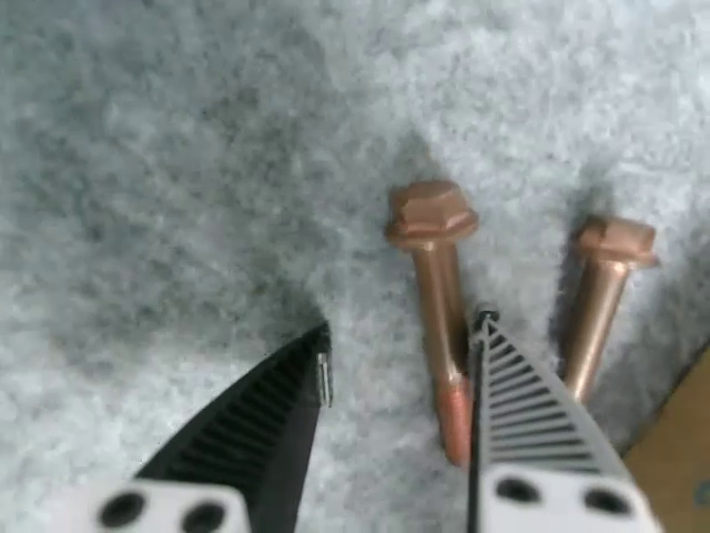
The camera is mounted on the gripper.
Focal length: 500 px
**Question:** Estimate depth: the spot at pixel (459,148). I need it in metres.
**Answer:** 0.131 metres.

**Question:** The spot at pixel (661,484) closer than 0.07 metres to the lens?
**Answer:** No.

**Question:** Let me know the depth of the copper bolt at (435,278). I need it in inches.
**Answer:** 4.9 inches.

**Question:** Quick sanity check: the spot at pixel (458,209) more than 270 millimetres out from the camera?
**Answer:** No.

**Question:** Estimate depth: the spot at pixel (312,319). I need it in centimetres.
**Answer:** 12.6 centimetres.

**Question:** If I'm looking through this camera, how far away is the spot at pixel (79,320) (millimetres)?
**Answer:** 111 millimetres.

